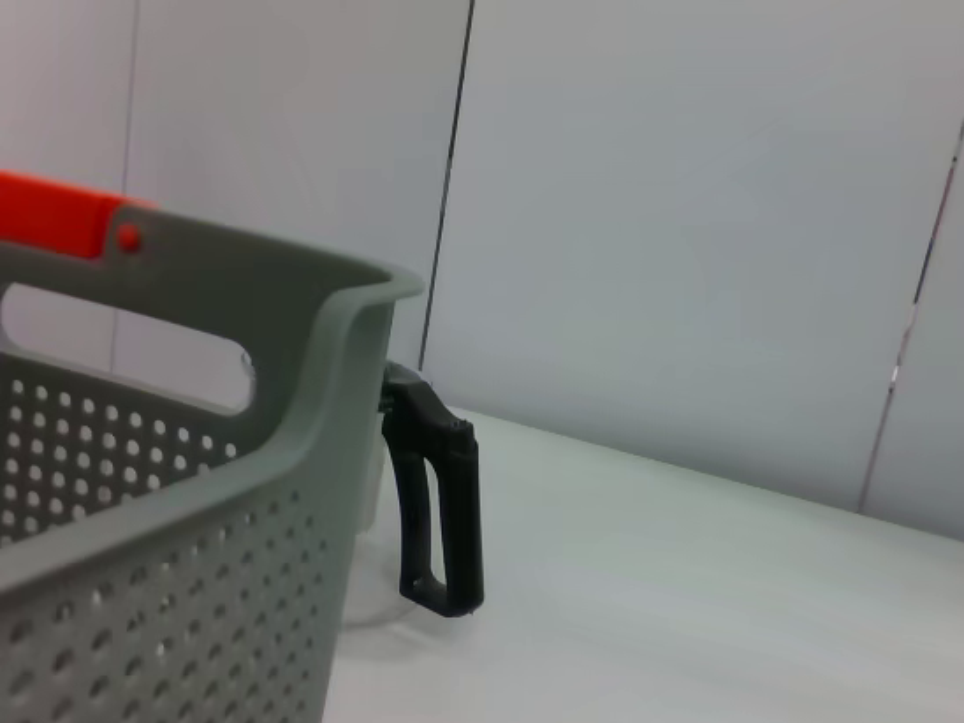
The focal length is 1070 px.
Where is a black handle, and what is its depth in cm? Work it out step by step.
Location: (424, 431)
Endpoints: (423, 382), (449, 616)
Apparent size = √((449 - 423)² + (616 - 382)²) = 235 px
True size ≈ 10.9 cm
Distance = focal length · true size / apparent size = 1070 · 10.9 / 235 = 49.6 cm
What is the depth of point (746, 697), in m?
0.510
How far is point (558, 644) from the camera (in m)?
0.525
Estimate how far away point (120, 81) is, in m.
0.566
